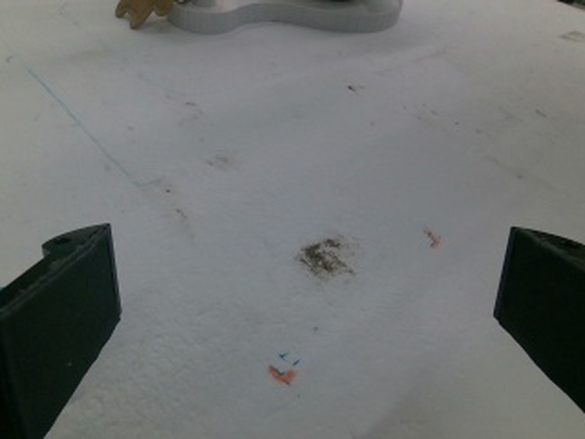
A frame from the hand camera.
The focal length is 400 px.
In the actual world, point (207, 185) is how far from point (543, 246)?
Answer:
5.5 inches
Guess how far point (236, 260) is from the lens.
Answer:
6.3 inches
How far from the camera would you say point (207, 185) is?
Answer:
7.4 inches
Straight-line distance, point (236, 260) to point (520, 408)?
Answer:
4.5 inches
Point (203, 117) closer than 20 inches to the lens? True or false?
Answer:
true
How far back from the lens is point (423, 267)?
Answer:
7.0 inches
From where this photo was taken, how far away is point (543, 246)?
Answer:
3.4 inches
